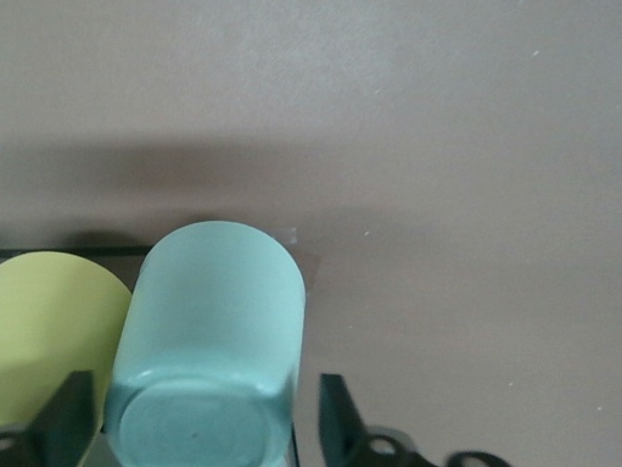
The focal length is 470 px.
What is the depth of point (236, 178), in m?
0.28
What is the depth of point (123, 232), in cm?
28.7
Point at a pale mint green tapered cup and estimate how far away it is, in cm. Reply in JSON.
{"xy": [199, 401], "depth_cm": 14.3}
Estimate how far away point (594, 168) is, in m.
0.28
